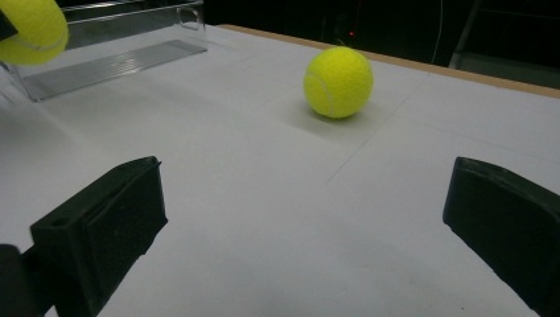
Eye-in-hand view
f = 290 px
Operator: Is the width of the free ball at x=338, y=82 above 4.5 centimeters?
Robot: Yes
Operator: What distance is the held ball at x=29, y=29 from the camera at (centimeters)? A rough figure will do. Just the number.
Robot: 21
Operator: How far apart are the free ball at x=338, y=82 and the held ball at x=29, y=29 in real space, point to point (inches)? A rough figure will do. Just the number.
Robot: 9
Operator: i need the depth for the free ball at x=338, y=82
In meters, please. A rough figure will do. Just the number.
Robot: 0.25
